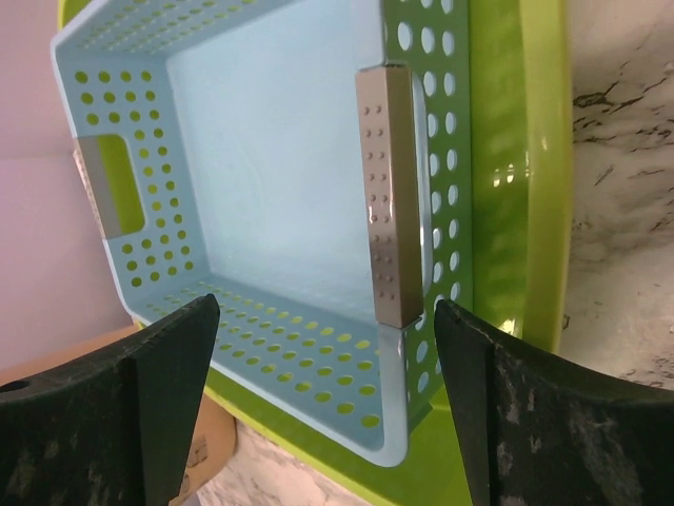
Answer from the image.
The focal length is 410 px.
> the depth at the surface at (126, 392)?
Approximately 0.09 m
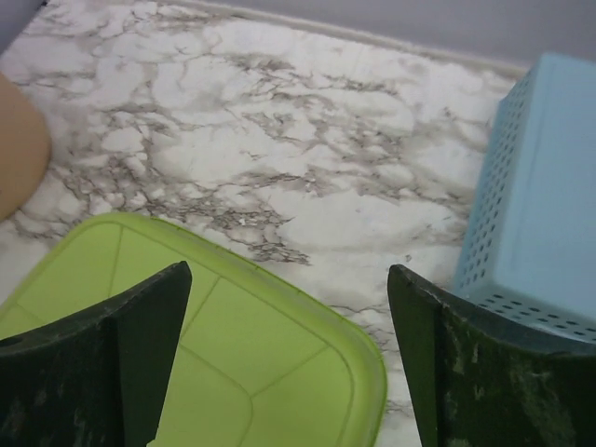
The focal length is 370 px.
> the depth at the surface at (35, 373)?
Approximately 0.07 m
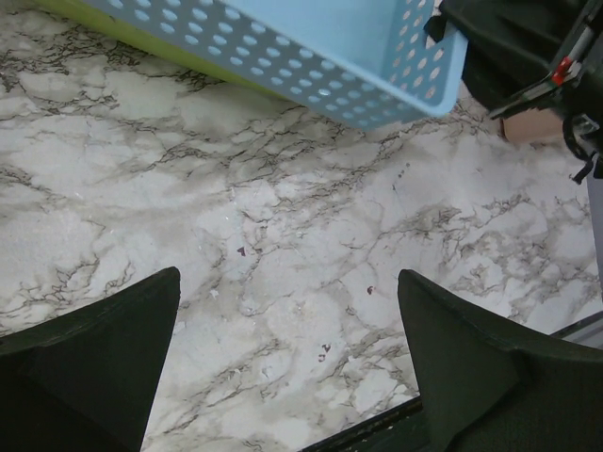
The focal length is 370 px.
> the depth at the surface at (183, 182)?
Approximately 0.33 m
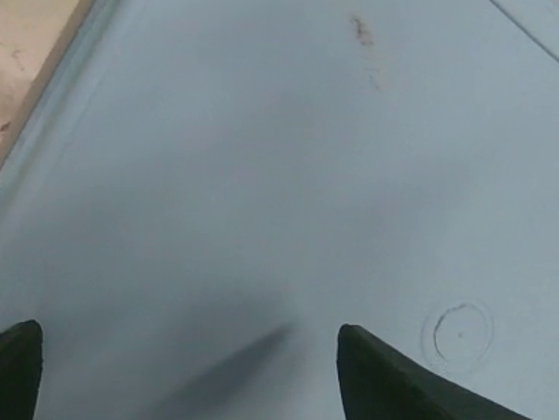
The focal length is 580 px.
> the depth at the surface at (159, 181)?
Approximately 0.15 m
